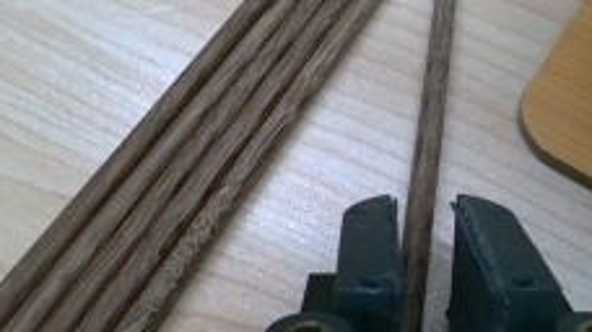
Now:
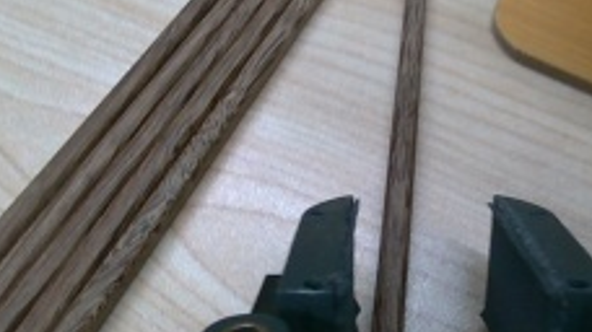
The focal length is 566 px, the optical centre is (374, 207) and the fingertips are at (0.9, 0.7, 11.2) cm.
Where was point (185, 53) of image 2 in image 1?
[178, 133]
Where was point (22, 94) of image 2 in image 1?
out of view
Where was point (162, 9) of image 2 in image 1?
[156, 73]
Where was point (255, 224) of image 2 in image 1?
out of view
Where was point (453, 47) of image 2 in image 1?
[474, 140]
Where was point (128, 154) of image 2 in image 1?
[109, 254]
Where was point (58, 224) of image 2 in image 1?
out of view
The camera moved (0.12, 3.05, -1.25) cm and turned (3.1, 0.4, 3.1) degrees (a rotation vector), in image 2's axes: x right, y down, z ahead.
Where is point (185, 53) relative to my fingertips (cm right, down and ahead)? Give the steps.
Match in image 1: (178, 133)
Lens distortion: small
With the camera's turn undone = (178, 133) rotated by (-3.1, -0.4, -3.1) degrees = (172, 175)
Shift in y = 175 - 53 = 122 px
Pixels from centre = 175 - 207 = -32 px
Depth = (focal length * move down - pixels from centre * move ahead) / shift = (566 * 3.05 - (-32) * (-1.25)) / 122 = (1726.3 - 40) / 122 = 1686.3 / 122 = 13.8 cm
Right of the camera = (x - centre x) * depth / focal length = (185 - 374) * 13.8 / 566 = -4.6 cm
Down from the camera = (y - centre y) * depth / focal length = (53 - 207) * 13.8 / 566 = -3.8 cm
From the fingertips = (right, down, depth) - fingertips = (-4.6, -3.8, 13.8) - (0.9, 0.7, 11.2) = (-5.5, -4.5, 2.6) cm
Is that point where the fingertips would close? no
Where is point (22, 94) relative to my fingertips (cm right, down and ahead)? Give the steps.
Match in image 1: out of view, so can't triangulate
Estimated depth ≈ 14.0 cm
Right of the camera = (x - centre x) * depth / focal length = (22 - 374) * 14.0 / 566 = -8.7 cm
Down from the camera = (y - centre y) * depth / focal length = (94 - 207) * 14.0 / 566 = -2.8 cm
From the fingertips = (right, down, depth) - fingertips = (-8.7, -2.8, 14.0) - (0.9, 0.7, 11.2) = (-9.6, -3.5, 2.8) cm
Is that point where the fingertips would close? no
